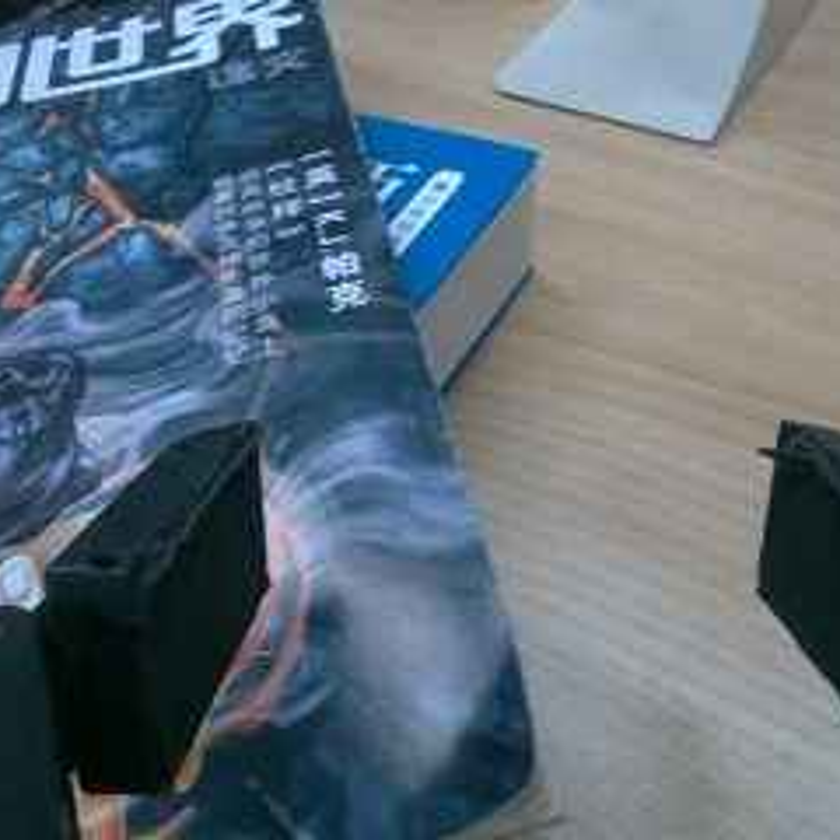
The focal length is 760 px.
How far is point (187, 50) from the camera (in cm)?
21.9
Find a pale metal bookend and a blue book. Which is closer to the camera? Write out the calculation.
Pale metal bookend: pixel (656, 64), depth ≈ 26.7 cm
Blue book: pixel (453, 180), depth ≈ 18.1 cm
Depths: 18.1 < 26.7
Closer: blue book
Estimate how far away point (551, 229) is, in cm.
22.8
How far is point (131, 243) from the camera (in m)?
0.167
